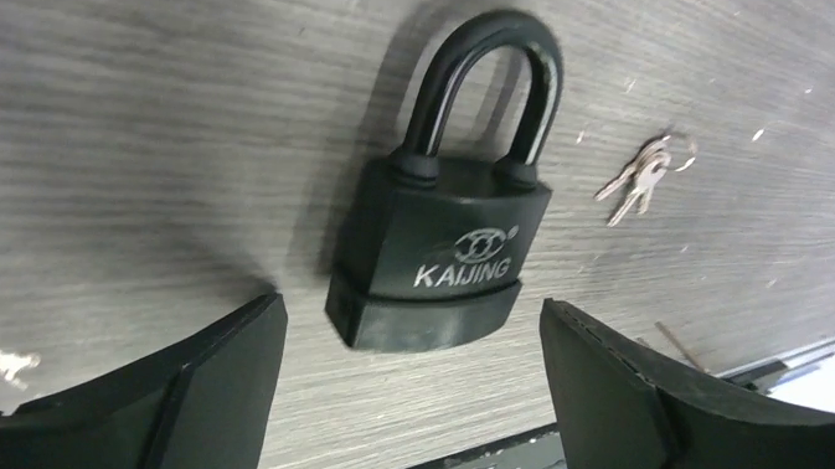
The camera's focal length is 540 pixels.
### Would carrying the key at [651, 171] to the padlock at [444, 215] move it farther from the camera or closer to the camera?
closer

### left or right: which way does the key go to reach the padlock?
left

